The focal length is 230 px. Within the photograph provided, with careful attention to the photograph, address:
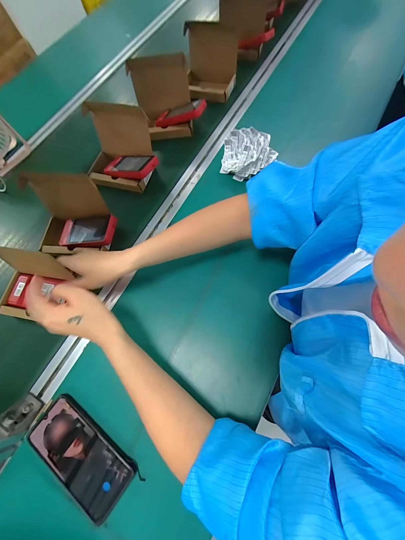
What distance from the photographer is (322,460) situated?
18.2cm

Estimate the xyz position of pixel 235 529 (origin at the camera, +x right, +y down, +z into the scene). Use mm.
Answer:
(28, 221, 196)

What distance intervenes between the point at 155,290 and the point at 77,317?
154mm

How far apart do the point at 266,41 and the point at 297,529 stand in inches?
40.44

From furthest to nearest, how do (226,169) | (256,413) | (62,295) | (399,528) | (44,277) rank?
(226,169), (44,277), (256,413), (62,295), (399,528)

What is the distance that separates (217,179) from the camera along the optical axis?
20.54 inches

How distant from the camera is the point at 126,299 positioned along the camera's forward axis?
425 mm

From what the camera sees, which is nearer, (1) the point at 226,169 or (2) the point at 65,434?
(2) the point at 65,434

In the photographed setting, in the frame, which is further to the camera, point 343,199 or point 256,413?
point 256,413

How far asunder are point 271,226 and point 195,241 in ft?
0.389

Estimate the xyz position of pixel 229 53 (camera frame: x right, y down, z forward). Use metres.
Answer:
(0.082, -0.648, 0.690)

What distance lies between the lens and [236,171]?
493 millimetres

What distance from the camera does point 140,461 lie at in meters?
0.326

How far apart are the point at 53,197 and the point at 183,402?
0.422 m

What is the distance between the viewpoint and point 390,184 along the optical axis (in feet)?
0.619

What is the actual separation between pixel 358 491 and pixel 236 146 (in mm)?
525

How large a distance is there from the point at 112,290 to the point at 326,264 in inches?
14.23

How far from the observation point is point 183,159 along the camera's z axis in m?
0.562

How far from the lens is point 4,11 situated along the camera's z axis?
1257 mm

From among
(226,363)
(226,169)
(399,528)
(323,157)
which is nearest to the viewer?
(399,528)

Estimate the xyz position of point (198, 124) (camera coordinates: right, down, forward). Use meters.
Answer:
(-0.012, -0.381, 0.602)

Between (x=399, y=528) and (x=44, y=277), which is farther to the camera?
(x=44, y=277)

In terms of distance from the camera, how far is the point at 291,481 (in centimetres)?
17.6
